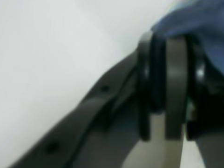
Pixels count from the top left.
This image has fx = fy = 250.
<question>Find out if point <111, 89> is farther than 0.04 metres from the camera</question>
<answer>Yes.</answer>
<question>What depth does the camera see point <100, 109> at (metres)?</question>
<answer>Its depth is about 0.076 metres.</answer>
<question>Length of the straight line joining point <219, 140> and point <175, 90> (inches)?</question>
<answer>About 0.9 inches, straight-line.</answer>
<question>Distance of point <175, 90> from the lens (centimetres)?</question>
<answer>About 8.7 centimetres from the camera.</answer>
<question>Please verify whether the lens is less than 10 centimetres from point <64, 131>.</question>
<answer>Yes.</answer>
